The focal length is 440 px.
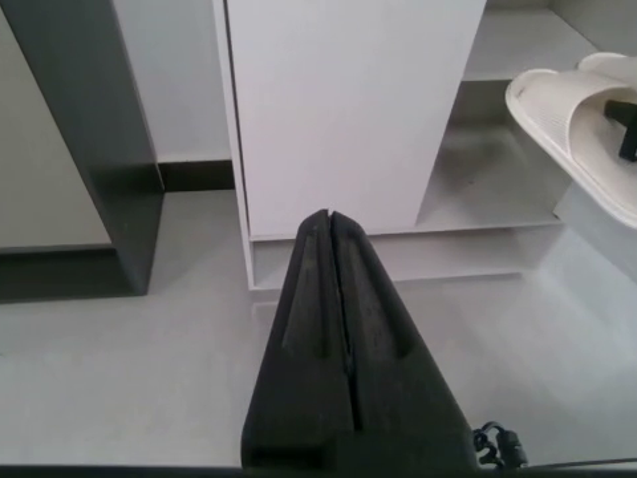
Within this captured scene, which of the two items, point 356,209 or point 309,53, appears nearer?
point 309,53

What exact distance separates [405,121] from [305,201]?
15.7 centimetres

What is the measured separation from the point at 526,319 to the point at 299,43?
547 mm

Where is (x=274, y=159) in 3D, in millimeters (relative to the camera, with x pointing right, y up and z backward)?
(-53, 92, -504)

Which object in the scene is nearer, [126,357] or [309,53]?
[309,53]

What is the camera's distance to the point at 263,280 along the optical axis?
683 mm

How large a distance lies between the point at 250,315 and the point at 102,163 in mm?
304

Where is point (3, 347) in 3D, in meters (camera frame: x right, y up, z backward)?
(-0.471, -0.162, -0.612)

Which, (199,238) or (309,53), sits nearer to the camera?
(309,53)

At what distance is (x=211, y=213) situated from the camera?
0.797 meters

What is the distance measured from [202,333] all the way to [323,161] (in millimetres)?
325

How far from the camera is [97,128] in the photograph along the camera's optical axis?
0.528 metres

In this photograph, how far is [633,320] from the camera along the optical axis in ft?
2.310

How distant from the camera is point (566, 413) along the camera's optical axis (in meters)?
0.607

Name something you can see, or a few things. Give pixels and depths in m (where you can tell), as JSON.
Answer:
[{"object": "closed door", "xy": [349, 94], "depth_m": 0.453}, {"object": "white slippers", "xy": [588, 126]}, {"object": "floor", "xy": [70, 359], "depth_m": 0.606}]

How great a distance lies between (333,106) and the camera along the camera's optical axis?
0.461 meters

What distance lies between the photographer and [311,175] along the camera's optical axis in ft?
1.738

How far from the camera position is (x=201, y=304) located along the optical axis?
67.6cm
